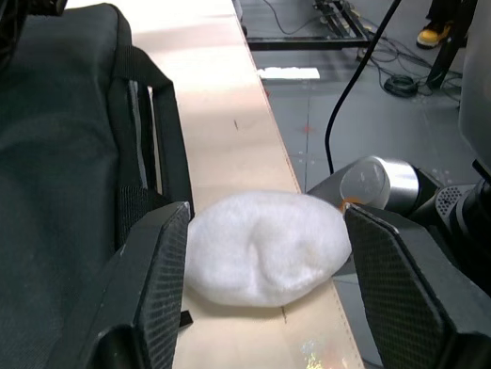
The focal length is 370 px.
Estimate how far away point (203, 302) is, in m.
0.183
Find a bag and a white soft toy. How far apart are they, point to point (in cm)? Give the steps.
Bag: at (46, 170), depth: about 18.8 cm
White soft toy: at (263, 246), depth: about 19.4 cm
Gap in the image plane: about 11.8 cm
Depth gap = 19.4 - 18.8 = 0.6 cm
Total distance = sqrt(gap in the image plane^2 + depth gap^2) = sqrt(11.8^2 + 0.6^2) = 11.8 cm
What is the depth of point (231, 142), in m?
0.265
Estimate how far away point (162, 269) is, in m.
0.070
